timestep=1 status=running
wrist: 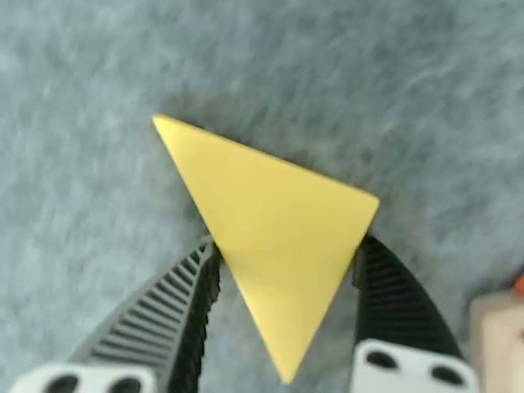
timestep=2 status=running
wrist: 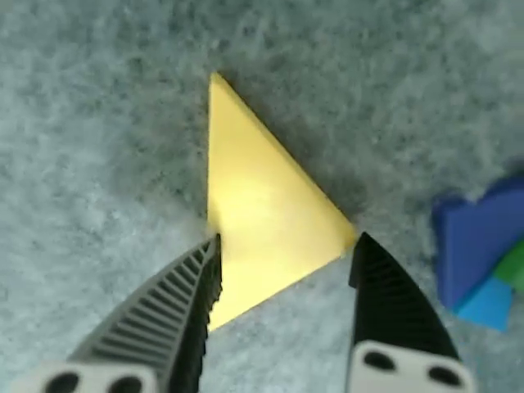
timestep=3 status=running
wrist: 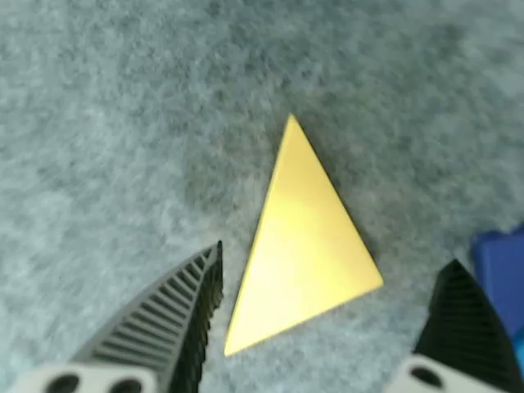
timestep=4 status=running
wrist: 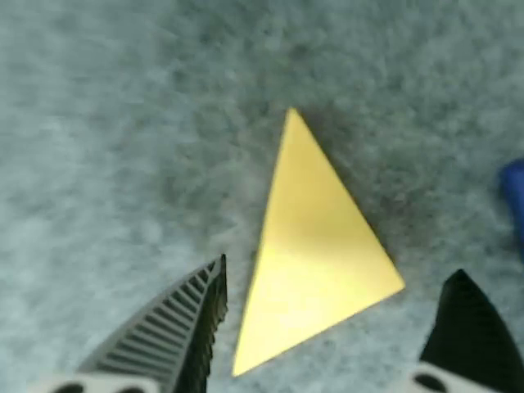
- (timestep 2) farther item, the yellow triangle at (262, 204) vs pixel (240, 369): Pixel (240, 369)
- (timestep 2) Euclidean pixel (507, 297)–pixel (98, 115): 170 millimeters
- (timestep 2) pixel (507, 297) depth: 155 millimeters
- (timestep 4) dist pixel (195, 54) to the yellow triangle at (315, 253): 76 millimeters
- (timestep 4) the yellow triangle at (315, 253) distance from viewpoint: 128 millimeters
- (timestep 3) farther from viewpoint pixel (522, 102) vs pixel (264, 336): Pixel (264, 336)
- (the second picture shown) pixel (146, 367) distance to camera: 76 millimeters
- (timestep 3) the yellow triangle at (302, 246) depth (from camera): 142 millimeters
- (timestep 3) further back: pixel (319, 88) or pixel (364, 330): Pixel (364, 330)
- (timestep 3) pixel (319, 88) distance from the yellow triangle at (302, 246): 58 millimeters
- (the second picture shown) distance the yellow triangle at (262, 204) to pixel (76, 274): 73 millimeters
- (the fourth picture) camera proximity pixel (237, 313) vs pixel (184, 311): Pixel (184, 311)
